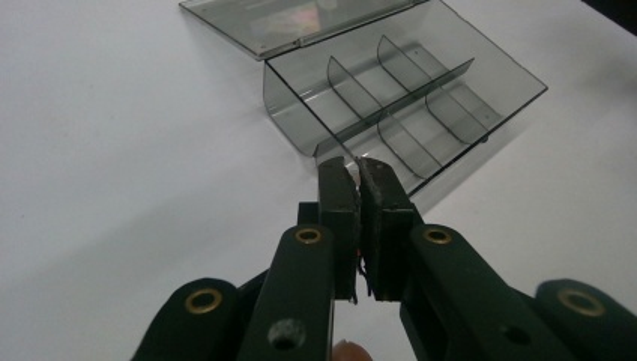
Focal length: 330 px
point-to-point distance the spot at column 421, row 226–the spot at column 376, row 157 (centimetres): 16.1
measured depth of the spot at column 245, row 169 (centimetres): 21.4
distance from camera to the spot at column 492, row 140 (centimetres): 27.3
